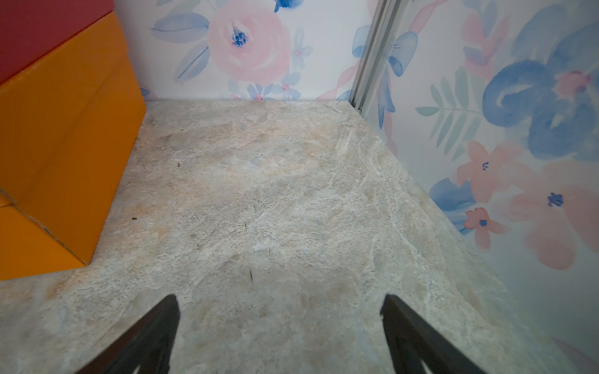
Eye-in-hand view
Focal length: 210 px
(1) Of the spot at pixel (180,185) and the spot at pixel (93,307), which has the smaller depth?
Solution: spot at pixel (93,307)
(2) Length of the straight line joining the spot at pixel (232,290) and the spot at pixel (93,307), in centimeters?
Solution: 9.8
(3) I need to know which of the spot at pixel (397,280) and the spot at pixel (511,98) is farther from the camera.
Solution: spot at pixel (511,98)
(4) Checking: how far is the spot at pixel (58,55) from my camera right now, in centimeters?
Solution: 15.7
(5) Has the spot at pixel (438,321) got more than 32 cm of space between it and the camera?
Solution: no
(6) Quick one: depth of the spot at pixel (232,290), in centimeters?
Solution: 16.9
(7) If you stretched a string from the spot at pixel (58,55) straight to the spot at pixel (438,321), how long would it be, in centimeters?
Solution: 35.2
